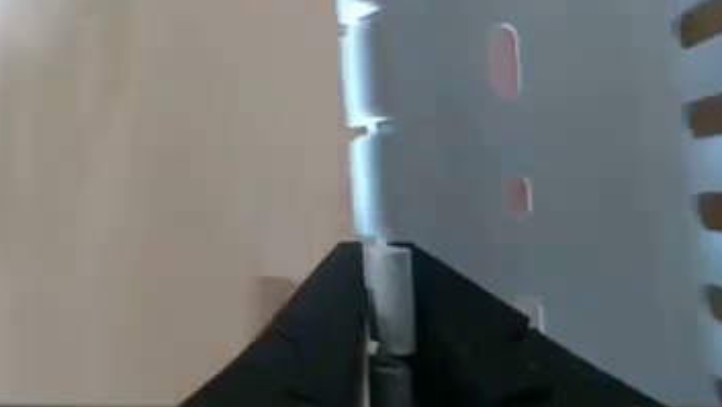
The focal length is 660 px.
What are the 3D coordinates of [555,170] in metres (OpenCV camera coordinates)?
(0.035, -0.006, 0.123)

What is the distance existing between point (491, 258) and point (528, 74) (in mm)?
35

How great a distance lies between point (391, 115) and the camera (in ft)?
0.436

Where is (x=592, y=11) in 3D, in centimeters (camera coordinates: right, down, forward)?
(4.2, -3.5, 12.1)

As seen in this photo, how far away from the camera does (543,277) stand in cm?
12.4

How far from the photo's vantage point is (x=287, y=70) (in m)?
0.149

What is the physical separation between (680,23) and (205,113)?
10.2 cm

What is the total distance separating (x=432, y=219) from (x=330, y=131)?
32 millimetres

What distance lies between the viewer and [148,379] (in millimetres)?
167

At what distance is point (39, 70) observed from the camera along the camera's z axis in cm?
17.8

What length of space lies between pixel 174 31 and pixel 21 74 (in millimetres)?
55

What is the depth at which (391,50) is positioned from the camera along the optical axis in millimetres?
133

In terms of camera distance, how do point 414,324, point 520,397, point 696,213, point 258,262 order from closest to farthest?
point 520,397, point 414,324, point 696,213, point 258,262

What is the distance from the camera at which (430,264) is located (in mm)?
95

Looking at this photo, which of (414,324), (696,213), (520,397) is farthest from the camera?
(696,213)

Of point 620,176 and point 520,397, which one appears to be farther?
point 620,176

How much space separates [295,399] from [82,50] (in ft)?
0.478

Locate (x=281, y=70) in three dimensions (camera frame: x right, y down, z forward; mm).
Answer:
(-18, -31, 150)

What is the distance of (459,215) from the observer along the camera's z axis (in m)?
0.129

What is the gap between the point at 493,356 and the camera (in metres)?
0.069

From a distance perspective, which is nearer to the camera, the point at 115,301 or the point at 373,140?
the point at 373,140

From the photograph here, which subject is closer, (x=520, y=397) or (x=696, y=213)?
(x=520, y=397)

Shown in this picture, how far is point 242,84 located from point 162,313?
0.200 ft
